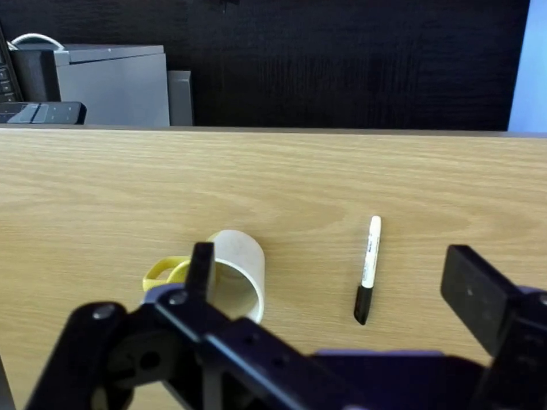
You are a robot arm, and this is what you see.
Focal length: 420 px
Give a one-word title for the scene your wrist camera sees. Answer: Tabletop
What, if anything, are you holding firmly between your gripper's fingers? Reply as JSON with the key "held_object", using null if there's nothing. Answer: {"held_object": null}
How far is the white marker @ (371, 259) away from point (58, 190)? Answer: 38.9 centimeters.
How far would I have to move to get from the yellow-and-white mug @ (240, 251) to point (466, 382) in a straight line? Answer: 35.5 centimeters.
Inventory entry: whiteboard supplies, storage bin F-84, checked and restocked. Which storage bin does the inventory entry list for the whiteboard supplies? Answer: The entry lists storage bin F-84.
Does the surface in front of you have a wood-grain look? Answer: Yes, the surface in front of you has a light wood-grain look.
